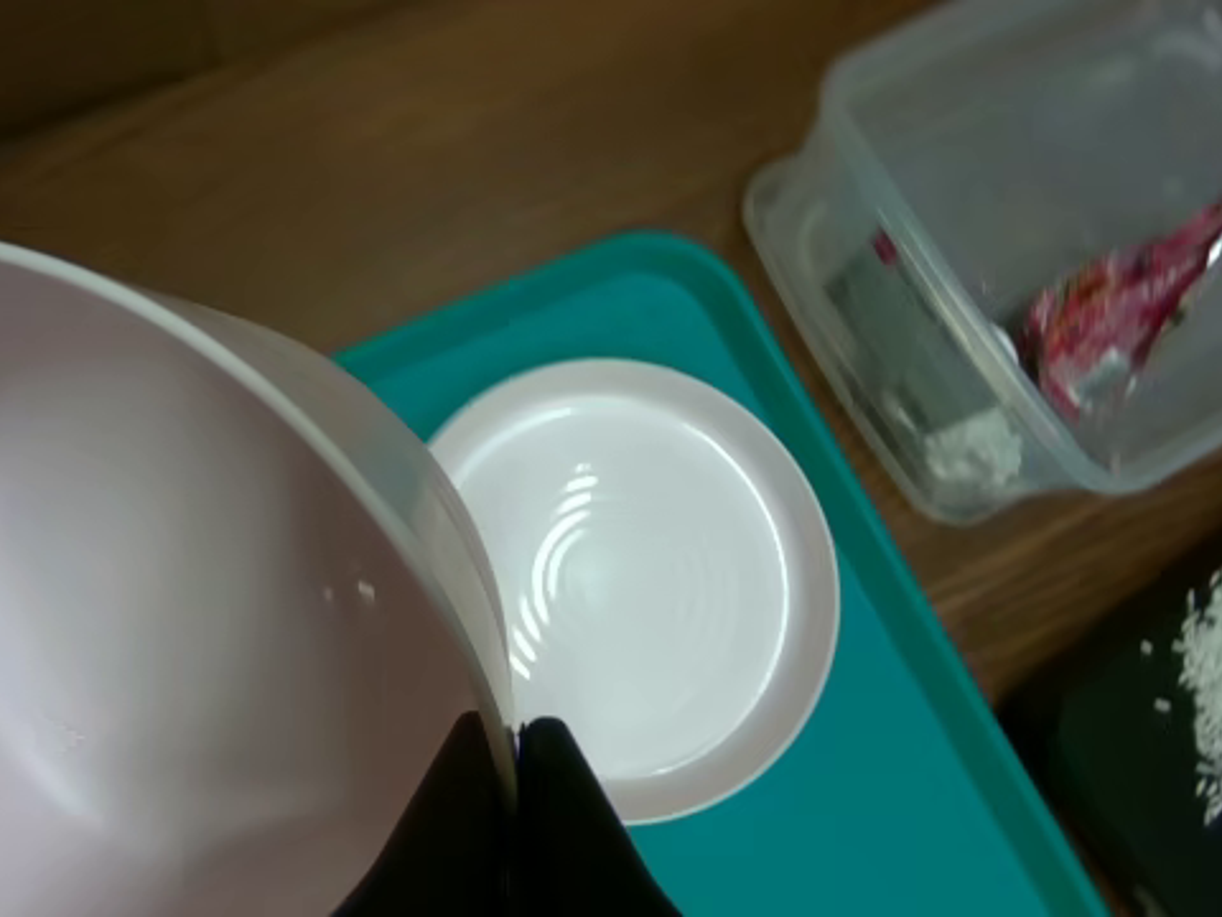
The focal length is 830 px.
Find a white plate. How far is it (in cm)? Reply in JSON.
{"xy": [630, 485], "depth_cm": 35.5}
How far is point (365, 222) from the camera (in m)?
0.386
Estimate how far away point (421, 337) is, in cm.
36.2
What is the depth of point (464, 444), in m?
0.345
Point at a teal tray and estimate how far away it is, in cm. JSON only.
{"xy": [892, 824], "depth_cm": 33.9}
